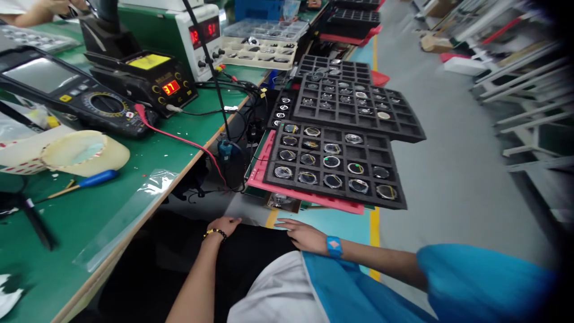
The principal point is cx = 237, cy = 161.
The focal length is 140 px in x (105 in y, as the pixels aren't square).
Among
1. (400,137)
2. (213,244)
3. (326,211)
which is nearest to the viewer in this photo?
(213,244)

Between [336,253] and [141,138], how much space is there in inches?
21.04

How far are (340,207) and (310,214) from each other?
0.574 metres

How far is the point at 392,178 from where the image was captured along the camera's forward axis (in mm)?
402

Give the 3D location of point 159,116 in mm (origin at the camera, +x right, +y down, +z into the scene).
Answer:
(-163, -123, 291)

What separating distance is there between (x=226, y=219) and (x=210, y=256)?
0.145m

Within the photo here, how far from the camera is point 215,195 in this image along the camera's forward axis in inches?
35.87

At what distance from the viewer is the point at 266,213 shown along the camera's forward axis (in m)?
0.896

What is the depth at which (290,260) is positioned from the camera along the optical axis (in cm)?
35.0

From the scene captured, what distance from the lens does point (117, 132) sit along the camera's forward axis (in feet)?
0.782

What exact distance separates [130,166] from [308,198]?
0.472 m

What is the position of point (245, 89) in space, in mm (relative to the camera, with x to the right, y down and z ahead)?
(19, -242, 357)

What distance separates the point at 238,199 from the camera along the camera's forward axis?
0.968m

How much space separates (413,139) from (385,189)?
0.936 feet

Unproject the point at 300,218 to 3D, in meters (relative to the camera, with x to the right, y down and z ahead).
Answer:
(0.412, 0.498, 0.920)

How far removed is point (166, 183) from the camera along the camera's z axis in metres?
0.224

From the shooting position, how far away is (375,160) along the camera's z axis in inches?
17.28

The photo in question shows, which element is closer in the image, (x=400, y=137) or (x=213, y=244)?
(x=213, y=244)

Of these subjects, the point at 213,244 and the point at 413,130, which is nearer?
the point at 213,244

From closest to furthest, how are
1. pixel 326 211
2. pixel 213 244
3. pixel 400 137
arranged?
pixel 213 244 → pixel 400 137 → pixel 326 211

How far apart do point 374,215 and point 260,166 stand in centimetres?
109.2

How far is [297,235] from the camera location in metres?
0.379
